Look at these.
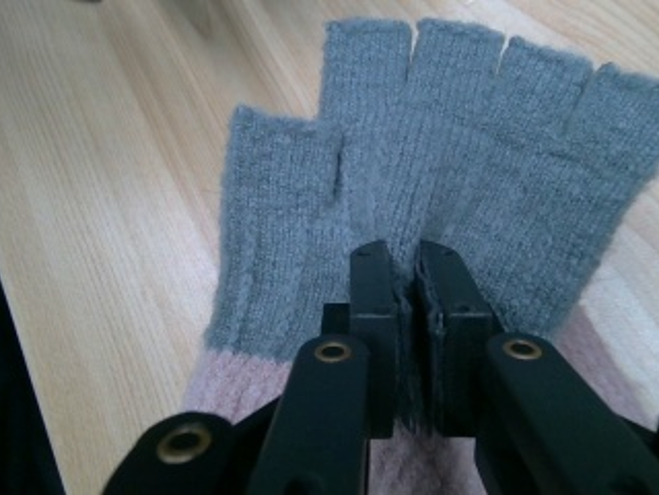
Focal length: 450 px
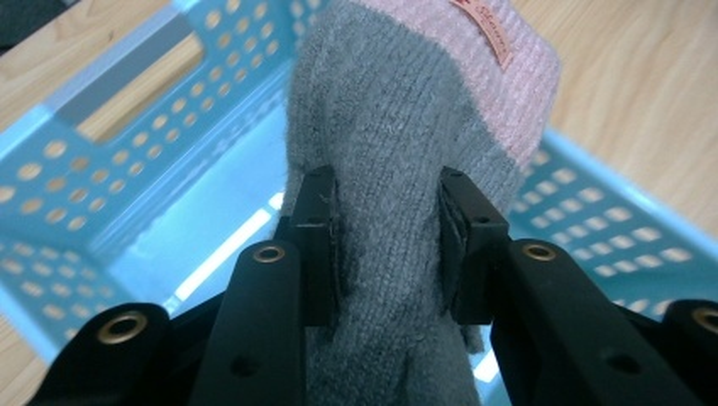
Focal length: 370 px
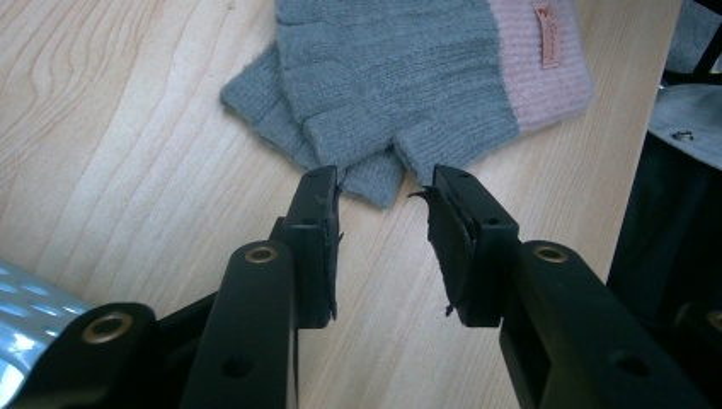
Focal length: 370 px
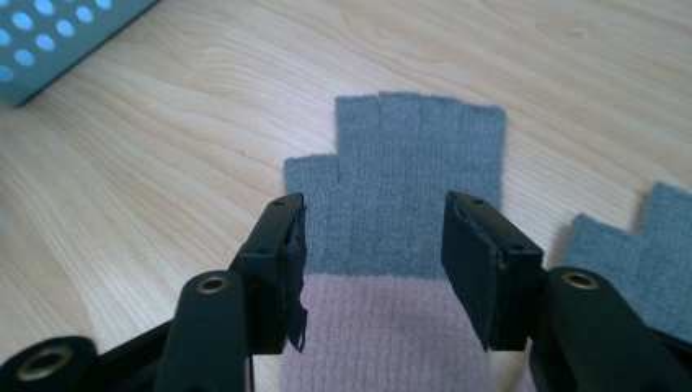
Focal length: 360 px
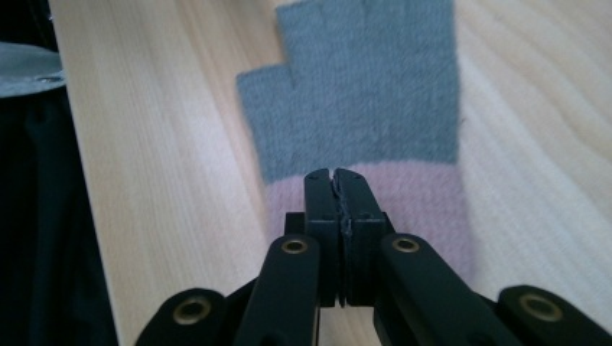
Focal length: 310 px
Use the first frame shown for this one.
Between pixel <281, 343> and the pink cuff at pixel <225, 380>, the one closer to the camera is pixel <281, 343>.
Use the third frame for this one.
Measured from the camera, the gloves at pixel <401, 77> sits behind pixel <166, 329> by 10 centimetres.
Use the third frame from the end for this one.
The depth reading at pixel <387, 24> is 17 centimetres.
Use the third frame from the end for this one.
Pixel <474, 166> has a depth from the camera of 19 centimetres.
